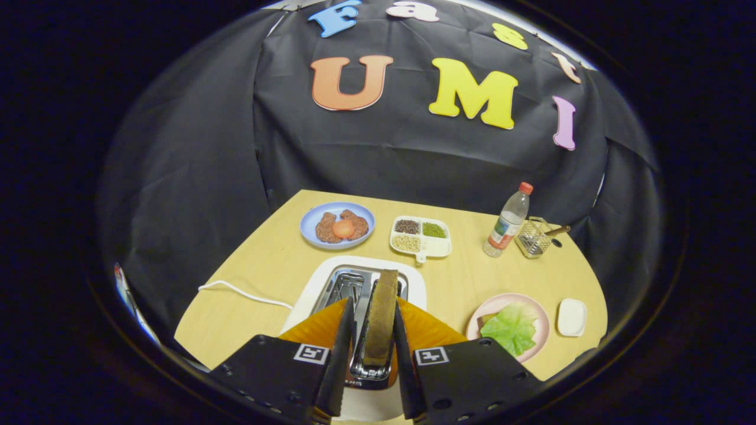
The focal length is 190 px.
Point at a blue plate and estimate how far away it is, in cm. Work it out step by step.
Location: (312, 219)
Opposite edges: (299, 225), (374, 225)
Apparent size = 374 − 299 = 75 px
Physical size ≈ 21.2 cm
Depth = focal length × physical size / apparent size = 190 × 21.2 / 75 = 53.7 cm
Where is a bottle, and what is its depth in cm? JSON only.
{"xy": [507, 223], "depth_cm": 39.6}
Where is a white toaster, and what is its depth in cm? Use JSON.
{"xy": [413, 277], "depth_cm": 19.4}
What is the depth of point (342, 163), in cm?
72.4
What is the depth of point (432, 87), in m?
0.528
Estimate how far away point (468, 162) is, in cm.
68.1
